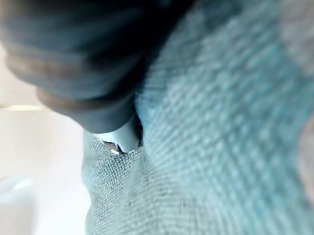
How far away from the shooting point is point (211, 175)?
0.062 meters

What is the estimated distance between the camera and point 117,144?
94 mm

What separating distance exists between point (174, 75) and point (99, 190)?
0.301 feet

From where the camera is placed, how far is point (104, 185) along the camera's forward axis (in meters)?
0.109

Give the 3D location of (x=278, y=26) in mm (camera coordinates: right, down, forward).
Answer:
(31, -23, 46)

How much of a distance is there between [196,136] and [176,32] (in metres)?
0.038

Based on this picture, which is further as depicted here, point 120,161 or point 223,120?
point 120,161

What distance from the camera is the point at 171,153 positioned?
74 millimetres

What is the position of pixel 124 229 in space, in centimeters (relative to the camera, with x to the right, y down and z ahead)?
(-1.8, 6.2, 9.3)

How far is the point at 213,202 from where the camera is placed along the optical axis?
63mm

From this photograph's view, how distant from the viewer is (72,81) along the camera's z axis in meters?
0.060

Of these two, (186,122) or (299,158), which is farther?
(186,122)

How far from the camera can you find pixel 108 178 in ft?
0.351

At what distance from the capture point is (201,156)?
6.4cm

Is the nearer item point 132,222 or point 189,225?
point 189,225

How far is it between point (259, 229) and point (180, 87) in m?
0.049
